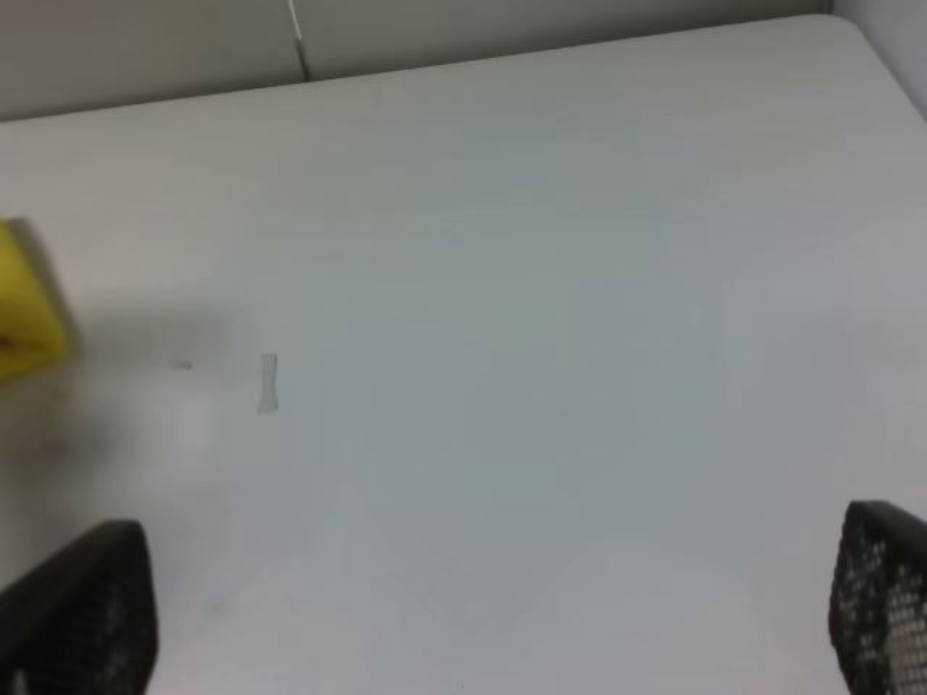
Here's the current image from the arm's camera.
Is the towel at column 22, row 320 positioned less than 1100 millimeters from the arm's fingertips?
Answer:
Yes
